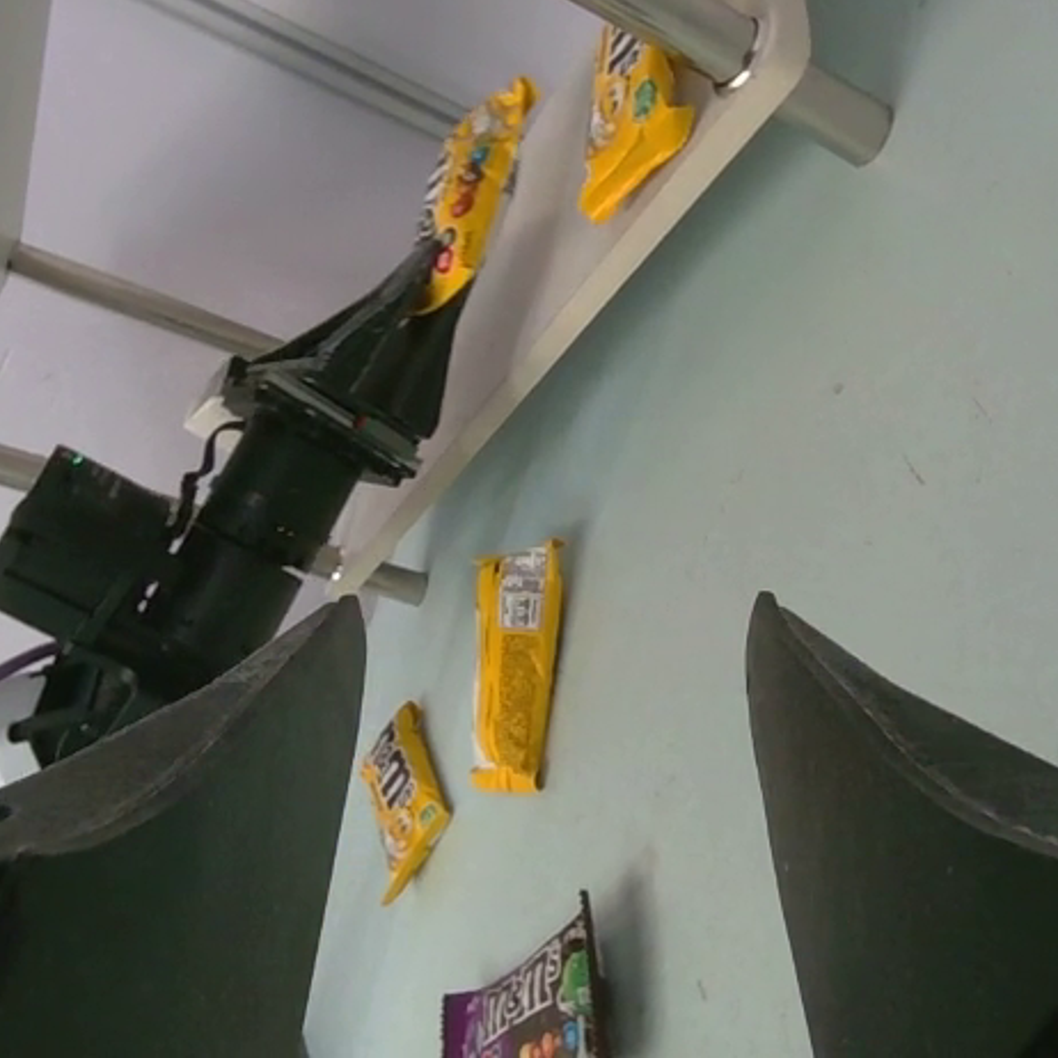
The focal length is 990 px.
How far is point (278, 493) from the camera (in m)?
0.436
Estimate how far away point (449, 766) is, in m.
0.577
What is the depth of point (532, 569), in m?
0.496
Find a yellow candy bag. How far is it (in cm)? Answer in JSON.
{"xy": [470, 182], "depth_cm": 44.5}
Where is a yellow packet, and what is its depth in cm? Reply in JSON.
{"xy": [516, 589], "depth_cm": 49.6}
